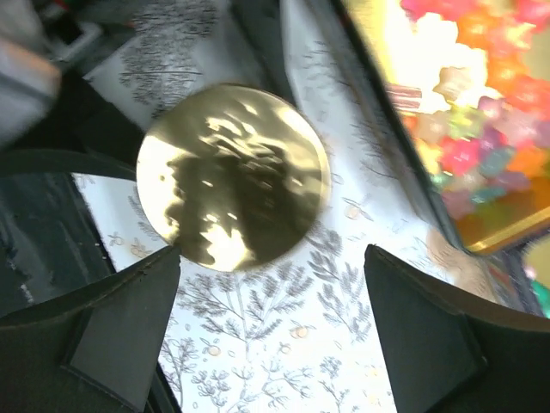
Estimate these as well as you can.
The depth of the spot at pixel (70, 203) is 22 cm.
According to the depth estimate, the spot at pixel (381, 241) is 23 cm from the camera.
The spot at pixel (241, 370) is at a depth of 26 cm.
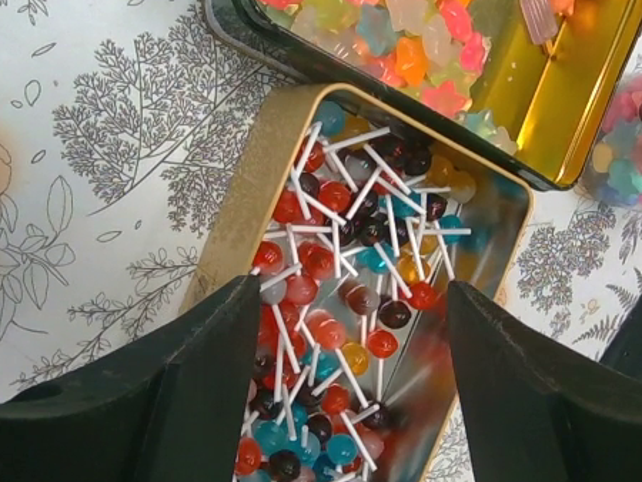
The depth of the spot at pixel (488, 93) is 27 cm.
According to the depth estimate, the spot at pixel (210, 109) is 22 cm from the camera.
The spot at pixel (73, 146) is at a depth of 21 cm.
